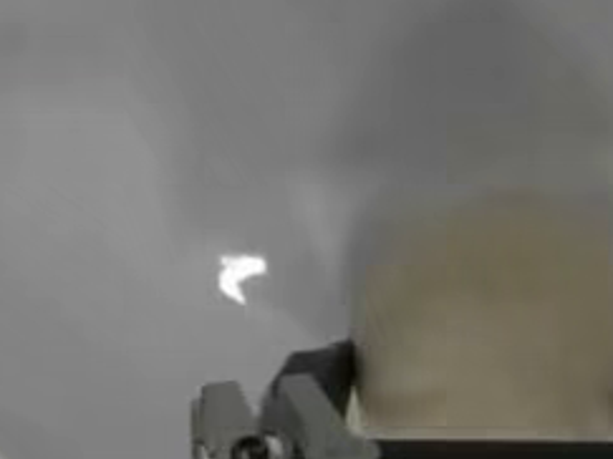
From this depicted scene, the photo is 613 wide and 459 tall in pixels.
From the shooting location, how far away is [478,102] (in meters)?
0.23

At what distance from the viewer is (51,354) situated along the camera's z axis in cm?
24.2

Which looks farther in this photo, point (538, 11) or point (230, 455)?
point (538, 11)

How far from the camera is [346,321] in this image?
9.63 inches

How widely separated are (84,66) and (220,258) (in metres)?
0.06

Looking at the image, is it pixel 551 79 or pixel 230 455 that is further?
pixel 551 79

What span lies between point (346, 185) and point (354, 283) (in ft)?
0.09

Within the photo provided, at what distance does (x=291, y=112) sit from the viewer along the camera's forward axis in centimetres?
23.5

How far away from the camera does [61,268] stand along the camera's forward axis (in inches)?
9.51

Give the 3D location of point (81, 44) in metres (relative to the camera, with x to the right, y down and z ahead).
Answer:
(-0.059, -0.050, 0.232)

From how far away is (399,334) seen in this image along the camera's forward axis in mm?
224

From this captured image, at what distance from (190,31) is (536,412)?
0.14 meters

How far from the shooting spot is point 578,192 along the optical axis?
0.23m

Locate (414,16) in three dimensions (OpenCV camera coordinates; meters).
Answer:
(0.031, -0.060, 0.228)

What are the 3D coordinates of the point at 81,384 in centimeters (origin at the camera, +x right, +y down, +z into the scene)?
(-5.9, 4.2, 24.3)

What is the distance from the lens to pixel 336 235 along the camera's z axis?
0.790 feet

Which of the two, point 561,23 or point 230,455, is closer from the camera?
point 230,455

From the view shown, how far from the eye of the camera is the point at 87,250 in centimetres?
24.2

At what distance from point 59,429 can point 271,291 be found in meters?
0.07

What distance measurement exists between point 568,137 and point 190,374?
12.8cm

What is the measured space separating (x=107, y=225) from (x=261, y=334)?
0.171 feet
